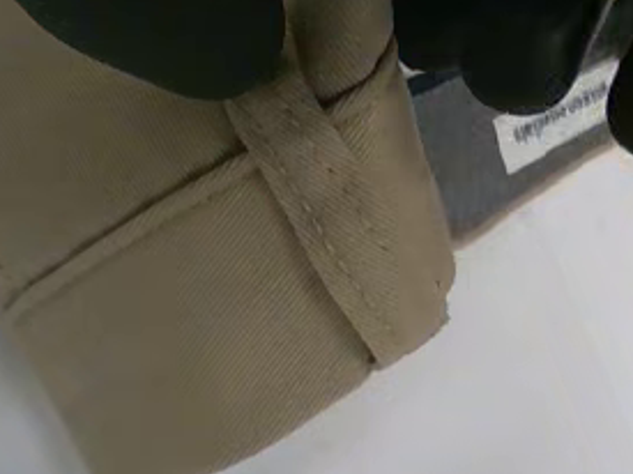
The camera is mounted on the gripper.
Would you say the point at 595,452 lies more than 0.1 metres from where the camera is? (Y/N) Y
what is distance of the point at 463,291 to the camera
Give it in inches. 9.3 inches
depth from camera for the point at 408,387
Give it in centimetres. 22.1 centimetres
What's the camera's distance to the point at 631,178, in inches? 11.3 inches
